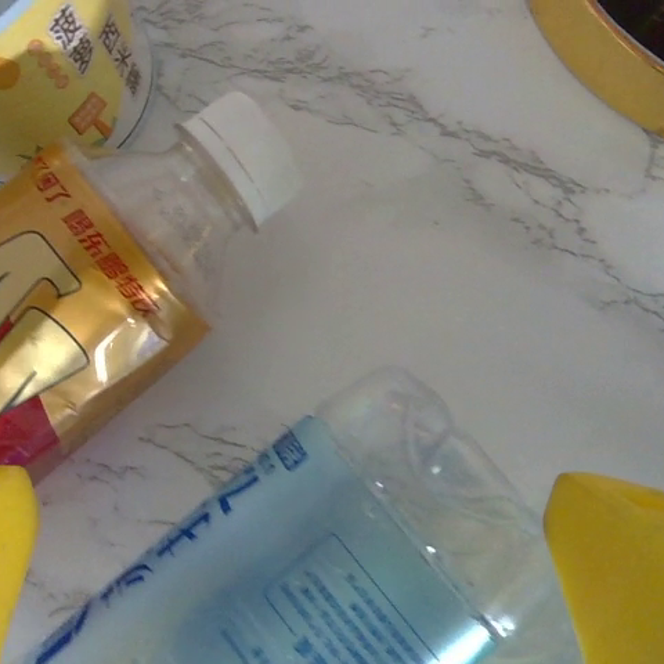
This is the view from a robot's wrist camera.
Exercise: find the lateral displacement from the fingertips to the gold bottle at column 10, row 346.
Left: 2.2 inches
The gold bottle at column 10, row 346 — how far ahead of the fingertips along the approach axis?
0.8 inches
